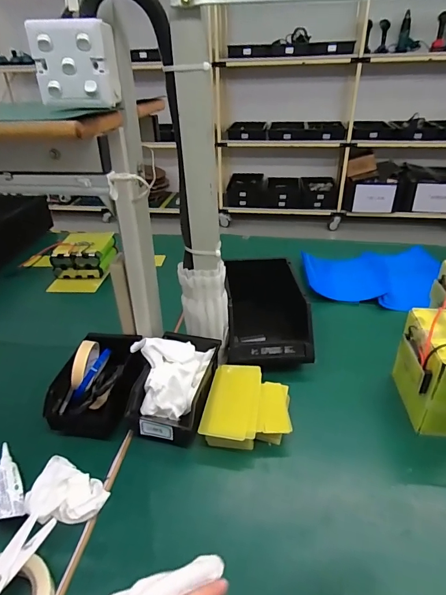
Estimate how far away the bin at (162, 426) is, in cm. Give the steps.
Endpoints: (188, 335), (155, 440)
Real size ~ 18.0 cm
Size in the image = sqrt((188 - 155)**2 + (440 - 335)**2) = 110 px
Focal length ~ 380 px
Distance from the camera = focal length * real size / size in the image = 380 * 18.0 / 110 = 62.2 cm
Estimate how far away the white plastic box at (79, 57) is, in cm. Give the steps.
Endpoints: (31, 56), (116, 56)
Real size ~ 10.0 cm
Size in the image = 116 - 31 = 85 px
Distance from the camera = focal length * real size / size in the image = 380 * 10.0 / 85 = 44.7 cm
